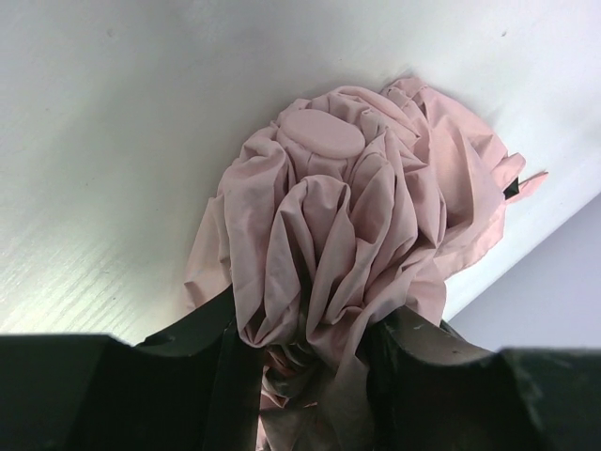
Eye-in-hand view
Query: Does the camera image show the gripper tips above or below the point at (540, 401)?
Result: above
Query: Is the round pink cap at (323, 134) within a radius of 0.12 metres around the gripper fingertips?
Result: yes
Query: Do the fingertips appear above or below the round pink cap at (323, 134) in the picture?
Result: below
